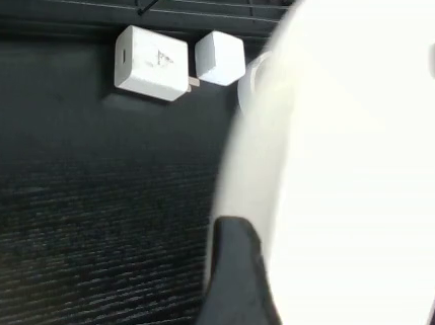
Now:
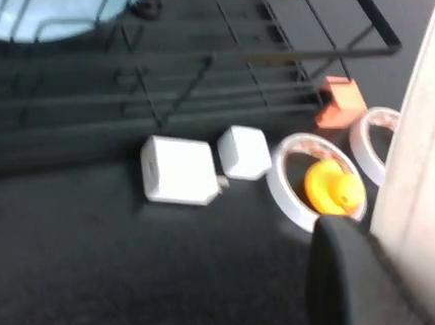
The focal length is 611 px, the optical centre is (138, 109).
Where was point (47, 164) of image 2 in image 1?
[16, 33]
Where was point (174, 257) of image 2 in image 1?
[133, 148]
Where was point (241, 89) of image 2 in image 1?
out of view
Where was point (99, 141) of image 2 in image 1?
[75, 19]
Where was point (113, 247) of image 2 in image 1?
[73, 127]
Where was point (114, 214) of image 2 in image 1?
[79, 95]
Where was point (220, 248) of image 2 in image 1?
[180, 147]
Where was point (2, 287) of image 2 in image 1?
out of view
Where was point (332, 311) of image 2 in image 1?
on the gripper
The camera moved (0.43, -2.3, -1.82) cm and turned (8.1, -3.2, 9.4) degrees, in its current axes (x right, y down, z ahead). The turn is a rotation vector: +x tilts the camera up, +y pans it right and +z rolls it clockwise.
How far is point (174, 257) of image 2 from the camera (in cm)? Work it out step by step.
Same point in image 1: (133, 148)
Lens distortion: small
Corrected for the turn = (133, 148) rotated by (-8.1, 3.2, -9.4) degrees = (181, 233)
Disparity in y = 233 - 257 = -24 px
Pixels from centre = 233 - 109 = 124 px
Depth = (focal length * move down - pixels from centre * move ahead) / disparity = (611 * (-2.3) - 124 * (-1.82)) / (-24) = (-1405.3 - (-225.68)) / (-24) = -1179.62 / (-24) = 49.2 cm
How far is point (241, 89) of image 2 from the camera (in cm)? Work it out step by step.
Same point in image 1: out of view, so can't triangulate
Depth ≈ 62.5 cm
